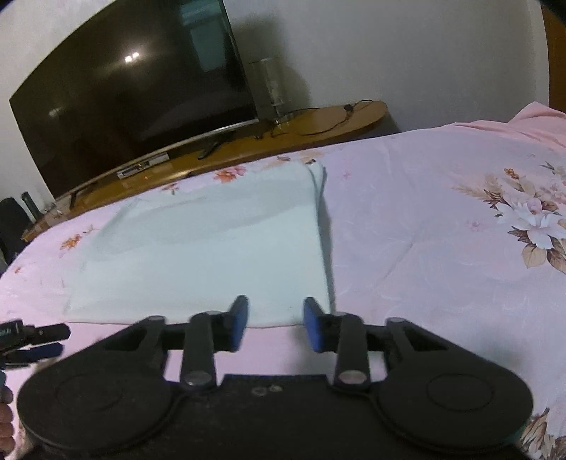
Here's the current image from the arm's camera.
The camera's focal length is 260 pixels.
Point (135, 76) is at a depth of 72.7 centimetres.
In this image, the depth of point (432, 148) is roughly 33.2 centimetres.
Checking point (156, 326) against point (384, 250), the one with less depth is point (156, 326).
